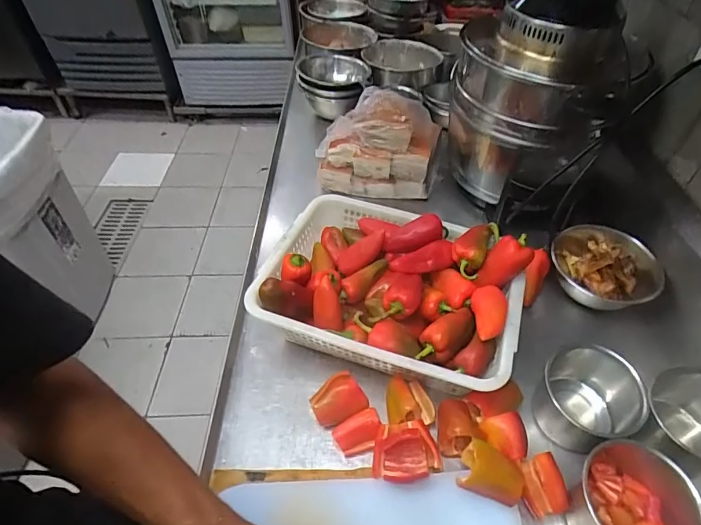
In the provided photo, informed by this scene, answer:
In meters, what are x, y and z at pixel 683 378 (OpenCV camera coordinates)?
(0.422, 0.147, 0.513)

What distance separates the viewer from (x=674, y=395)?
0.53m

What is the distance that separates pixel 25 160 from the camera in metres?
1.53

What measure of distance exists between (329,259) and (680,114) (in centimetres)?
59.5

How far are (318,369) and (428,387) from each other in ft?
0.52

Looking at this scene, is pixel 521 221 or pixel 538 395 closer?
pixel 538 395

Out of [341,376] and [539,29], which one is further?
[539,29]

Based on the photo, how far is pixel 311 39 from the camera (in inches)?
53.99

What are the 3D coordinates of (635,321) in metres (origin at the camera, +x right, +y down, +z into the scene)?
(0.476, 0.099, 0.684)

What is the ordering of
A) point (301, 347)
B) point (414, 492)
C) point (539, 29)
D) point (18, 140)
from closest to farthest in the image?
1. point (414, 492)
2. point (301, 347)
3. point (539, 29)
4. point (18, 140)

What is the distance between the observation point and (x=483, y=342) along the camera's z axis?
545 mm

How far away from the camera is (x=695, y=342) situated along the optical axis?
603 millimetres

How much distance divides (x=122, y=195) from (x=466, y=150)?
2.15 metres

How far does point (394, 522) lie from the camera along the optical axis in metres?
0.46

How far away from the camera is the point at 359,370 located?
62.7cm

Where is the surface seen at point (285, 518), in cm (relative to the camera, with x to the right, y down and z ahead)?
(-6.8, 27.7, 47.8)

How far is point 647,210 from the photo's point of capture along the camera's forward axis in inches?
31.16

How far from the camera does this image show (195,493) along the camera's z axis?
0.37 metres

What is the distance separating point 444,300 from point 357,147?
1.242 feet

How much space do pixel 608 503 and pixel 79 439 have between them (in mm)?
538

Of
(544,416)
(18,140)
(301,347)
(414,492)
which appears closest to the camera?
(414,492)

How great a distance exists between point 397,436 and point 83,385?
1.030 feet

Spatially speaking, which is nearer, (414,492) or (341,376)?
(414,492)
